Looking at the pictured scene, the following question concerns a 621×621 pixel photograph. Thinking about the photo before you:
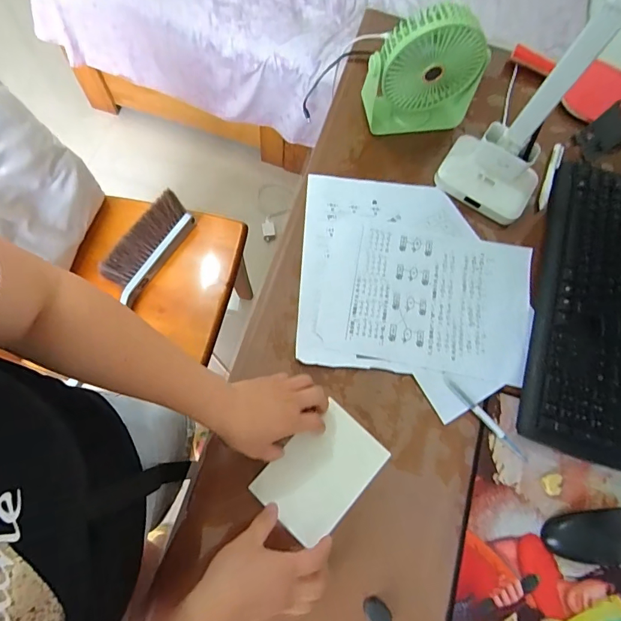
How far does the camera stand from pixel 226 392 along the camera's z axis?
422 mm

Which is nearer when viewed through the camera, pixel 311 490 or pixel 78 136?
pixel 311 490

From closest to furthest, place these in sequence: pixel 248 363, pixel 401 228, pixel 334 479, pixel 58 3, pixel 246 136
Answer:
1. pixel 334 479
2. pixel 248 363
3. pixel 401 228
4. pixel 58 3
5. pixel 246 136

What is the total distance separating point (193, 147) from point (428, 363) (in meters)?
1.355

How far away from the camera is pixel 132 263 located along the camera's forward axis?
34.32 inches

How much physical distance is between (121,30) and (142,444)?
117.6 cm

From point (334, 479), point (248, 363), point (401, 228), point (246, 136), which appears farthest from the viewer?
point (246, 136)

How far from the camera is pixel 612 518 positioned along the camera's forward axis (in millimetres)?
490

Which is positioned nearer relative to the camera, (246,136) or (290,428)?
(290,428)

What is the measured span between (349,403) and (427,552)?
0.191 metres

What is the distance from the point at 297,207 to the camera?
2.101 ft

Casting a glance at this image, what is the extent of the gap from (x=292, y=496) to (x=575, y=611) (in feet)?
1.134

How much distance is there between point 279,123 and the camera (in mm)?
1293

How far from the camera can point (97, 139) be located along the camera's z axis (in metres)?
1.599

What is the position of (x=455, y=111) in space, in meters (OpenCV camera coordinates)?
(0.235, -0.324, 0.680)

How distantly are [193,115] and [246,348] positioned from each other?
4.004 ft

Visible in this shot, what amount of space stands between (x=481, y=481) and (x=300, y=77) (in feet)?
3.509

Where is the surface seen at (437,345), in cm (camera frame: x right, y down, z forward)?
(17.3, 4.8, 56.9)

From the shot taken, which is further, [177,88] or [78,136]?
[78,136]

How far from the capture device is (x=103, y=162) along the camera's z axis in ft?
5.373

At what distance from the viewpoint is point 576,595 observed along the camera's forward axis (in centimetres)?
48.3

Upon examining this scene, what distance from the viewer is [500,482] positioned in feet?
1.703

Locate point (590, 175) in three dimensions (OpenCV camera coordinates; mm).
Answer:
(440, -212, 657)
